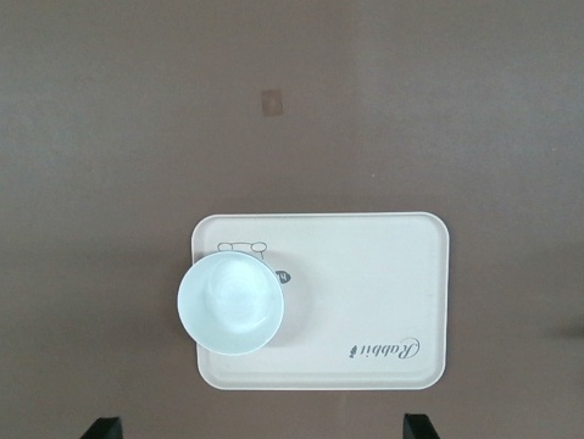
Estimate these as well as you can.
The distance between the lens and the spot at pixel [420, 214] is 56 centimetres.
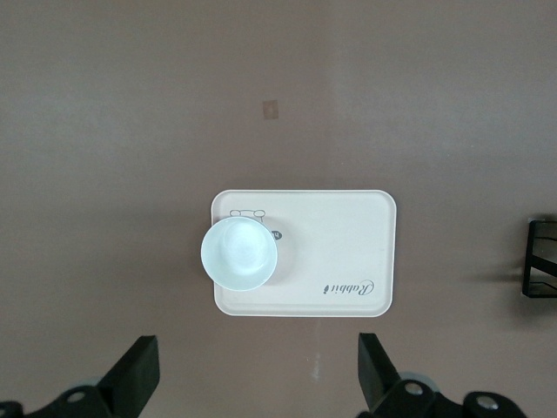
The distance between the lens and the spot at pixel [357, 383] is 61 centimetres.
